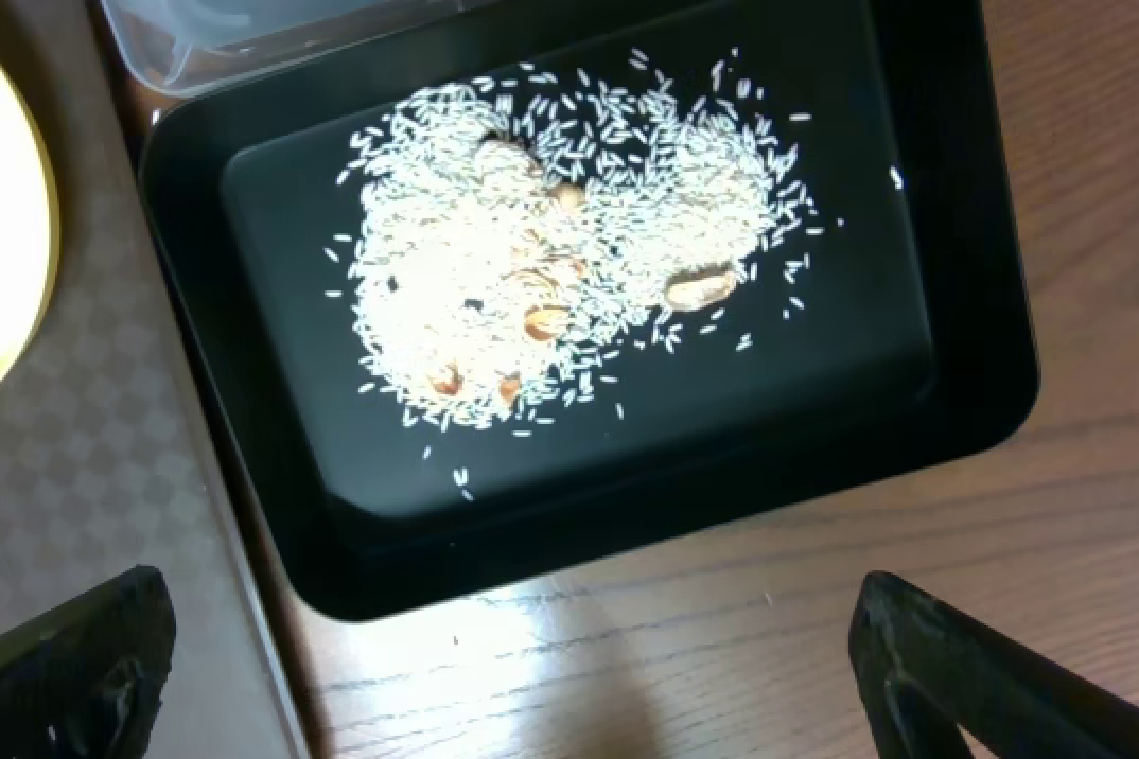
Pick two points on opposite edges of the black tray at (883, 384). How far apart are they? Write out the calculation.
Actual size ~ 27.6 cm
Edge pixels: (201, 377), (1000, 154)
Apparent size = sqrt((1000 - 201)**2 + (377 - 154)**2) = 830 px
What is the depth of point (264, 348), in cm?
26.7
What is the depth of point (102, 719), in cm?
8.3
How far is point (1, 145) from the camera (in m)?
0.254
